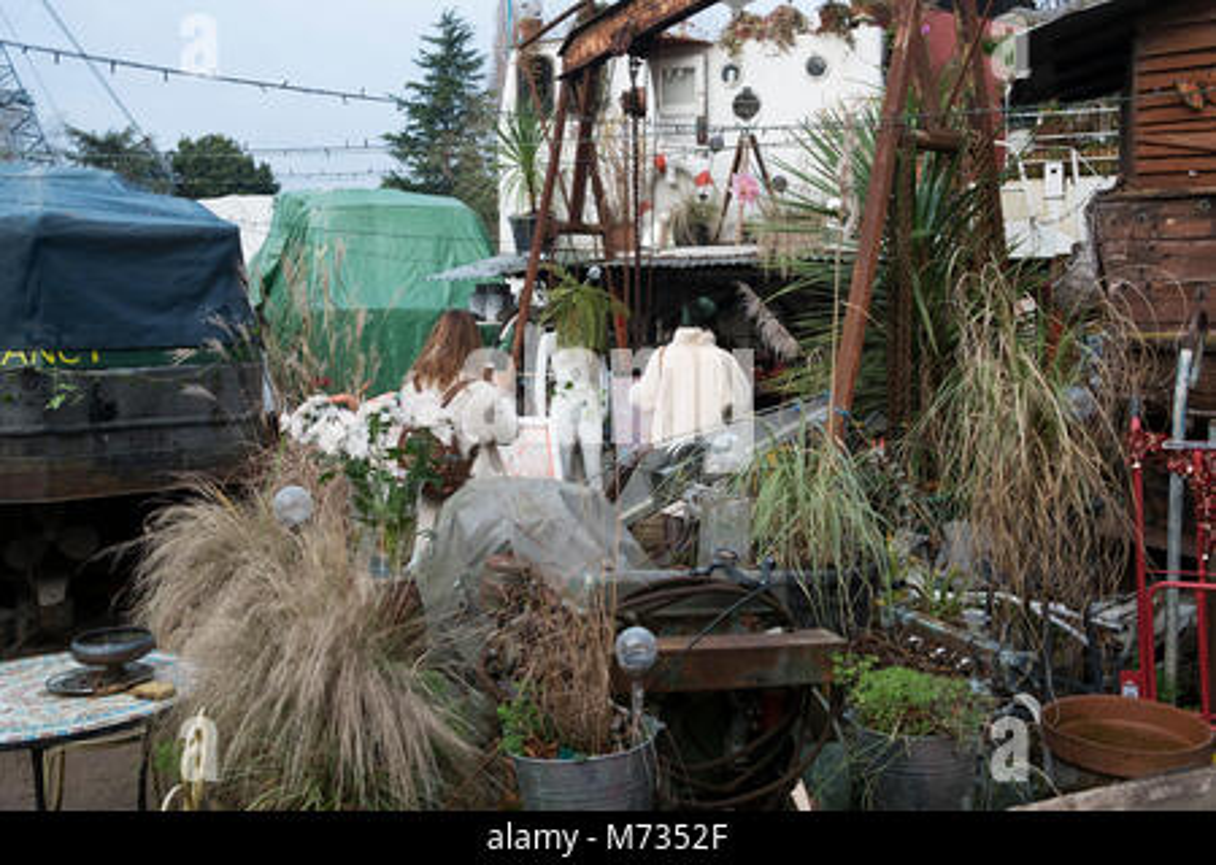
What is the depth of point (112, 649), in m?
3.449
